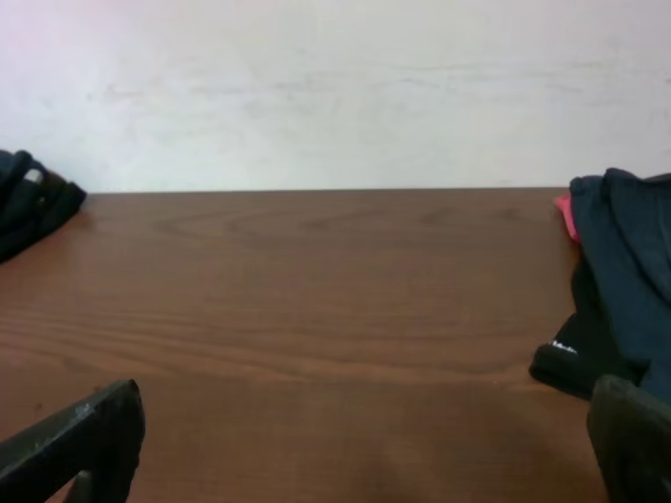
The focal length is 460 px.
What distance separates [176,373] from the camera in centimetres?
35.5

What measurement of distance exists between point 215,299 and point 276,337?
89 millimetres

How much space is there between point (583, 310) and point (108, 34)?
0.626 meters

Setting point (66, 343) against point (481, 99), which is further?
point (481, 99)

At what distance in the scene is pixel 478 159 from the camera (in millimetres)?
580

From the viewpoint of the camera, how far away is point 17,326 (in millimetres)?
429

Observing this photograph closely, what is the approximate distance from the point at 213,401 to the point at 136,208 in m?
0.405

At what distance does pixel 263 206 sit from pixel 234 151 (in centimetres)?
9.3

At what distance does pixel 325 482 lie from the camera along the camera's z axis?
0.264 m

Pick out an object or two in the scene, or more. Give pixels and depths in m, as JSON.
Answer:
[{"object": "white wall", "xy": [366, 84], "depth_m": 0.558}]

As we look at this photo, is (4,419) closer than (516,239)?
Yes

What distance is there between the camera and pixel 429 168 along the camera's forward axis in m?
0.597

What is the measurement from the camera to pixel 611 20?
1.562 feet

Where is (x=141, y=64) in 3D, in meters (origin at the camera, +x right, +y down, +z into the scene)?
(-0.249, -0.241, 0.596)

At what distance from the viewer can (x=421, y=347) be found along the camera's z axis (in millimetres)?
351

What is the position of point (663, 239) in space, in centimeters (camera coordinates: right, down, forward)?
(28.5, -1.0, 37.6)

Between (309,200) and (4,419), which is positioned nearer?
(4,419)

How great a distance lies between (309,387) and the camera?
32.8 cm
